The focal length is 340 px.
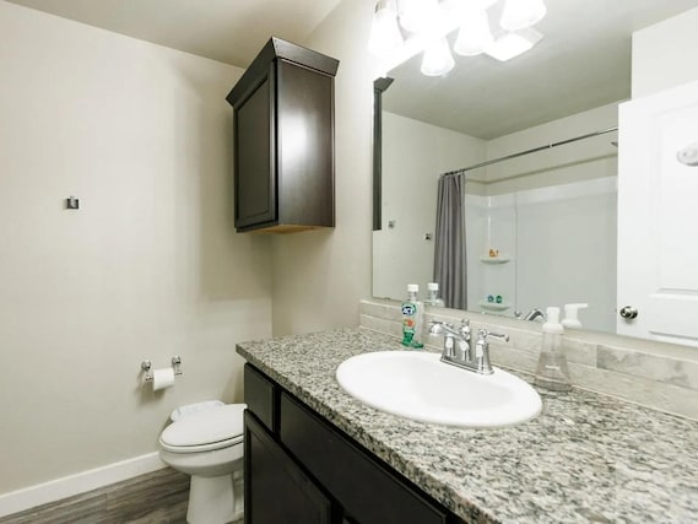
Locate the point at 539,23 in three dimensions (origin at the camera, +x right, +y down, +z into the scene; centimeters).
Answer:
(53, -66, 97)

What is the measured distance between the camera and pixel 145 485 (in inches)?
68.8

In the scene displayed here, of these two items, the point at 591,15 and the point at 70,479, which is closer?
the point at 591,15

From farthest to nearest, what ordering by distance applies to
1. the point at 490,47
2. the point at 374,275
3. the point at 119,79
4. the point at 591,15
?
the point at 119,79
the point at 374,275
the point at 490,47
the point at 591,15

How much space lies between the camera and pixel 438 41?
3.98ft

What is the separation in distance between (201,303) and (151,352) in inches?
14.9

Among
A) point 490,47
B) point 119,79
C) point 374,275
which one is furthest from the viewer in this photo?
point 119,79

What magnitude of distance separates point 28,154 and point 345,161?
152cm

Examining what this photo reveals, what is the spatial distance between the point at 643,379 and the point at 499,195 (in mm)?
583

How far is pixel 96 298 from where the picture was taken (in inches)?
67.6

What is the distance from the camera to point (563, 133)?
3.07 feet

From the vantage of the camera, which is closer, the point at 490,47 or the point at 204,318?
the point at 490,47

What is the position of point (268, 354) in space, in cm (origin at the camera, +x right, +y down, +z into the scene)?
(-27, 30, 109)

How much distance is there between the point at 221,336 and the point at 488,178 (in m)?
1.78

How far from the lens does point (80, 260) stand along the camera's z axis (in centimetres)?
167

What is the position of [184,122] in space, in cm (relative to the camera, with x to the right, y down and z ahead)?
(-98, -83, 196)

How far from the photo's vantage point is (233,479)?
63.6 inches

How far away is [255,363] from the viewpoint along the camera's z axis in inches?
42.3

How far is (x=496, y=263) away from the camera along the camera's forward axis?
108 cm

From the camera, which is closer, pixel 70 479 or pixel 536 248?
pixel 536 248

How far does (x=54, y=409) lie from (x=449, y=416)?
6.46ft

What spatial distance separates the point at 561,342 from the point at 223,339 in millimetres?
1863

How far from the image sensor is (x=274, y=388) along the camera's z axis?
3.22 ft
